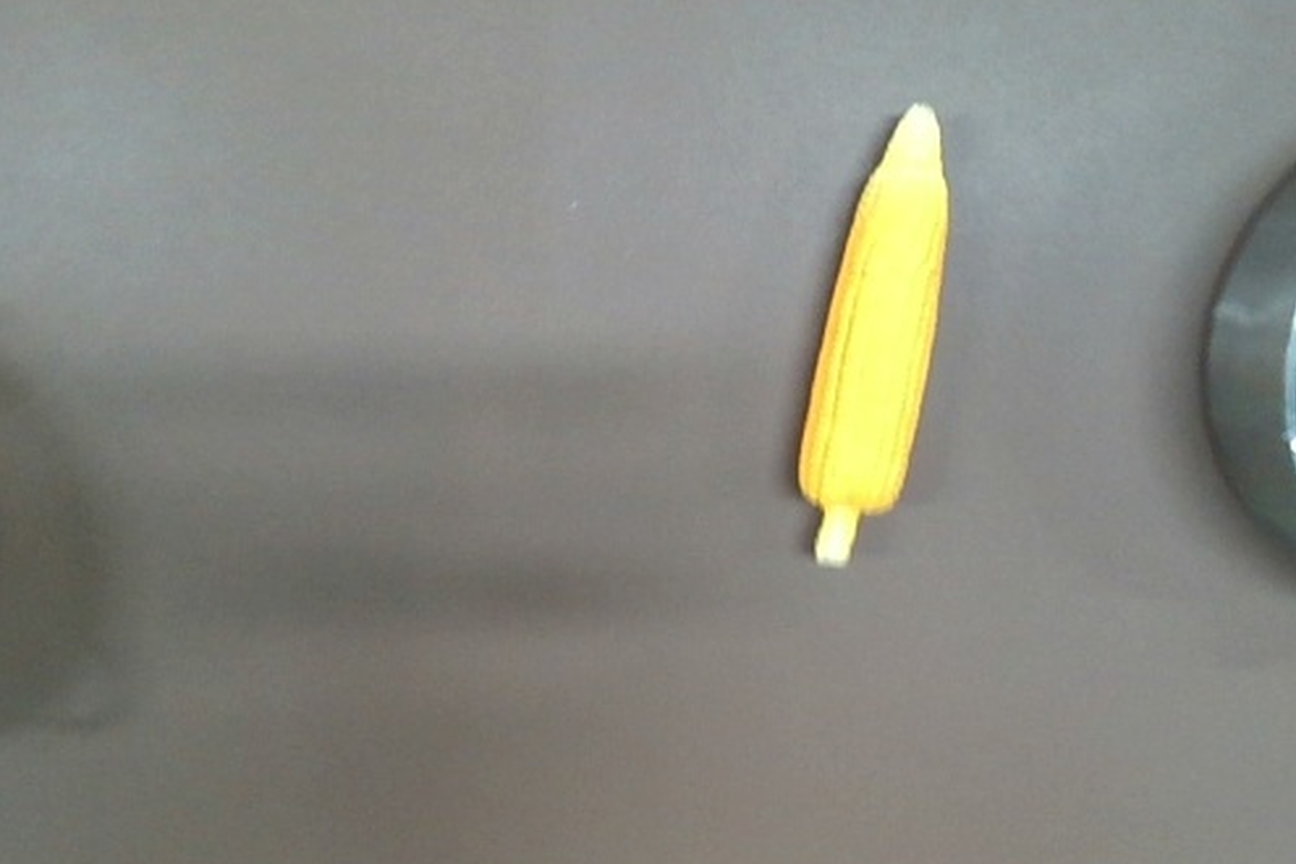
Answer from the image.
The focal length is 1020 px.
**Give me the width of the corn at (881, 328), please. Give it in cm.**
I'd say 5 cm.

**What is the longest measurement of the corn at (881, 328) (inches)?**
My estimate is 8 in.

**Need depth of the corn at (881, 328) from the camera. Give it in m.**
It's roughly 0.44 m from the lens.

